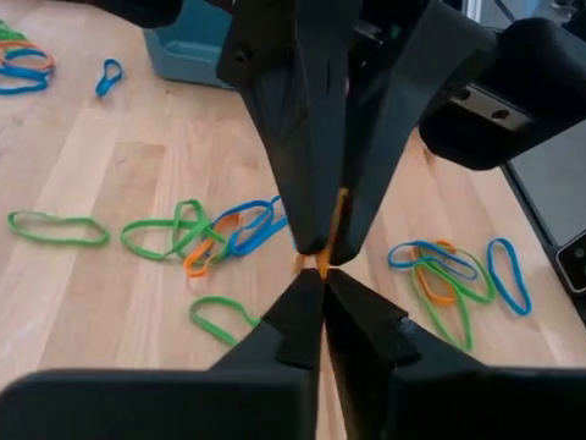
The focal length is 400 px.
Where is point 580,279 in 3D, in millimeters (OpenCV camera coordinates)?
(248, 51, 343)

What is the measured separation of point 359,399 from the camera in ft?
0.25

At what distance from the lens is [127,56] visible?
1.583ft

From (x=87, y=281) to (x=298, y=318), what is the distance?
26.4 cm

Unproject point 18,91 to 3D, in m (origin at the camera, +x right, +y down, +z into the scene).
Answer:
(-0.289, -0.136, 0.407)

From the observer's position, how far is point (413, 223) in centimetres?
38.0

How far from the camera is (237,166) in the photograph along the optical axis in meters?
0.39

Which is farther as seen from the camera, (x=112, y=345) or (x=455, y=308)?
(x=455, y=308)

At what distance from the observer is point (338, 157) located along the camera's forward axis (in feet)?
0.34

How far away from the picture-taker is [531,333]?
1.060ft

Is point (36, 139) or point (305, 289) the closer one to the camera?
point (305, 289)

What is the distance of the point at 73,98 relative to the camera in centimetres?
41.7

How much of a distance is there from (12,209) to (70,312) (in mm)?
114

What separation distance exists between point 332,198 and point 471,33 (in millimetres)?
67

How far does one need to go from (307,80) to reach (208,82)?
1.288ft

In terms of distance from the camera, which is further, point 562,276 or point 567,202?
point 567,202

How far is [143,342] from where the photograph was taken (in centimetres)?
26.6

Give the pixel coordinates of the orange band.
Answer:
(320, 259)
